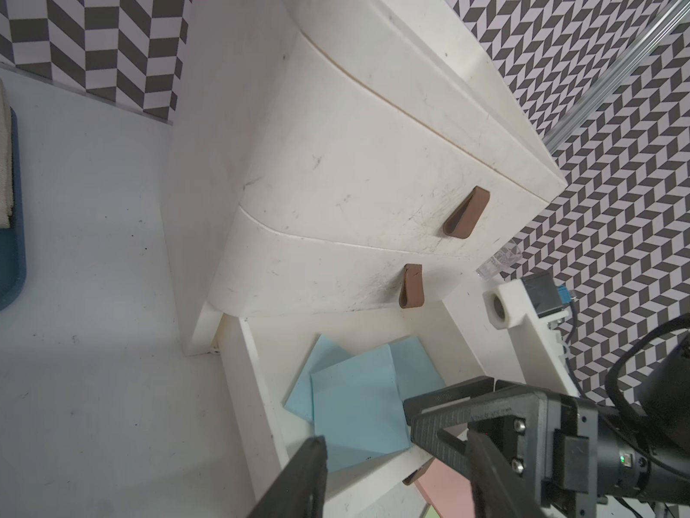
Q1. How far is pixel <308, 336> from me, looking through this camera (inches)?
A1. 12.3

Q2. Checking: how far is pixel <250, 42> from pixel <413, 90> (inches)?
A2. 2.9

Q3. Of the two, pixel <604, 211> and pixel <680, 234>, which is closest to the camera?
A3. pixel <680, 234>

Q4. I want to know how far pixel <672, 286> is from the camera. I need it in inches.
A4. 19.5

Q5. Pixel <415, 258> vs pixel <413, 90>: is the first one nearer the camera?
A5. no

Q6. Pixel <250, 42> closer than 3 inches to the lens?
A6. no

